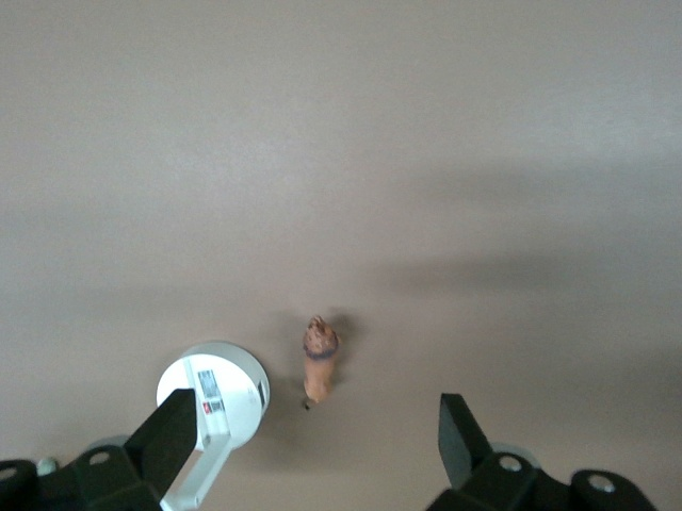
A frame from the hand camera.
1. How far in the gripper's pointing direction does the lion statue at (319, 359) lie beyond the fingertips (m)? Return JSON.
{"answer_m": 0.221}
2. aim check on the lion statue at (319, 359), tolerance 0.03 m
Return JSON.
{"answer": false}
